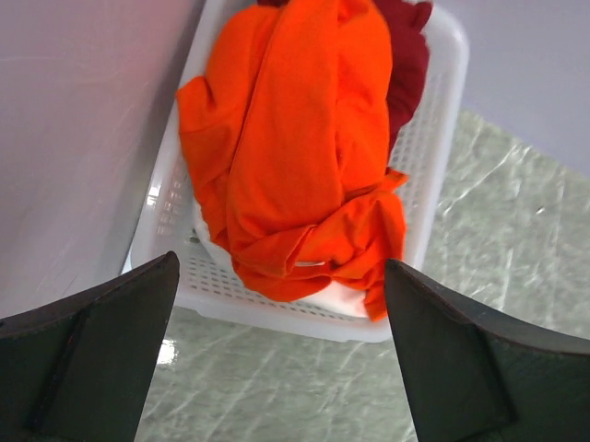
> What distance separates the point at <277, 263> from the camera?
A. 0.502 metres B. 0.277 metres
B
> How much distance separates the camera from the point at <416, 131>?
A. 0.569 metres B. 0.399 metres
B
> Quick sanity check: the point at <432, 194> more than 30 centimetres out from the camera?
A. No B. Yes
B
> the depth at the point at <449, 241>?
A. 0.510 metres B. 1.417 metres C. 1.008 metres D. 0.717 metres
A
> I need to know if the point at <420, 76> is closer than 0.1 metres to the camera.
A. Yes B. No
B
